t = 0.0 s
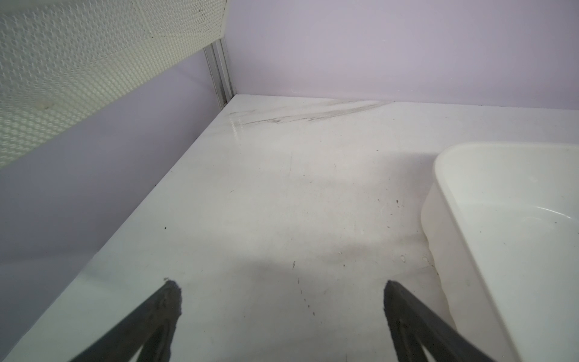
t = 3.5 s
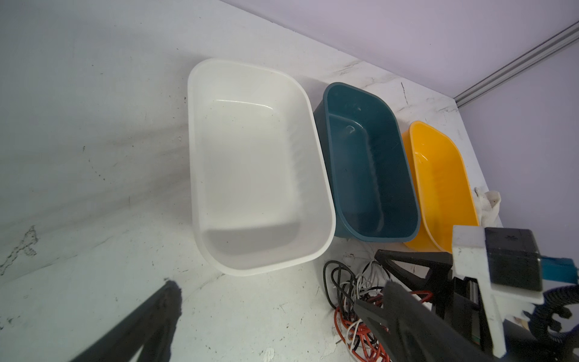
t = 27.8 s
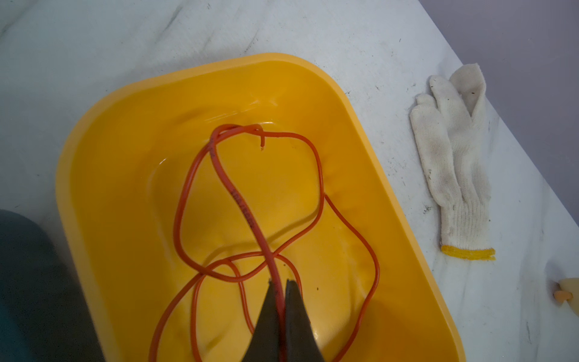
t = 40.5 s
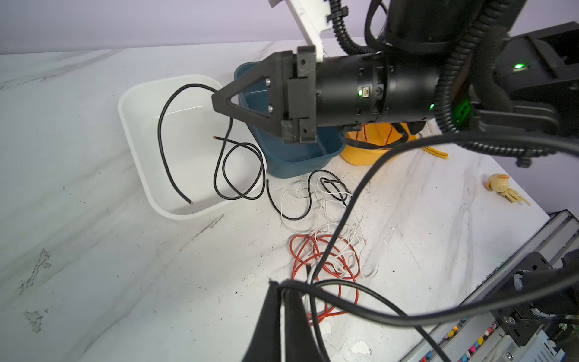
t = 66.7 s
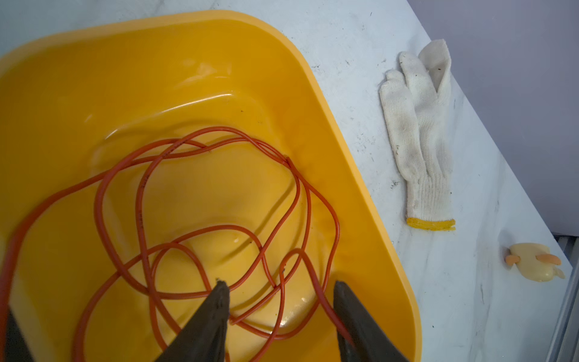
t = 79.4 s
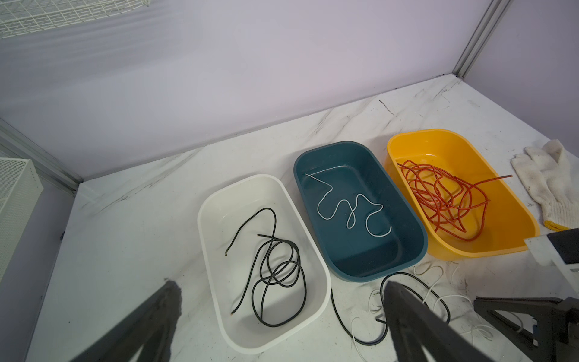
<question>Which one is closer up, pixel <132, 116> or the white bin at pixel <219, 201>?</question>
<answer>white bin at pixel <219, 201></answer>
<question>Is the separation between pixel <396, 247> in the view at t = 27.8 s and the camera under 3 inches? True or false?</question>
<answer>false</answer>
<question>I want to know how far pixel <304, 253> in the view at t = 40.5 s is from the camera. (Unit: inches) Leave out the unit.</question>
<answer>12.8</answer>
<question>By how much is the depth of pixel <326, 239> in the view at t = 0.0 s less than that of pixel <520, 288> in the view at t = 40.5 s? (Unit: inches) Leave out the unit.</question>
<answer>6.6</answer>
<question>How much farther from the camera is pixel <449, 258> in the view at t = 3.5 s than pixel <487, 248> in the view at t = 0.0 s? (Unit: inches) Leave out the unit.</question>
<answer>2.1</answer>
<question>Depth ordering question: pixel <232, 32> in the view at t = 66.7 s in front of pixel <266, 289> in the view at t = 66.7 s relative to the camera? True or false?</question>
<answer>true</answer>
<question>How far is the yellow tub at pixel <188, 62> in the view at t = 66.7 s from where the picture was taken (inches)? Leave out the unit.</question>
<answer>5.3</answer>
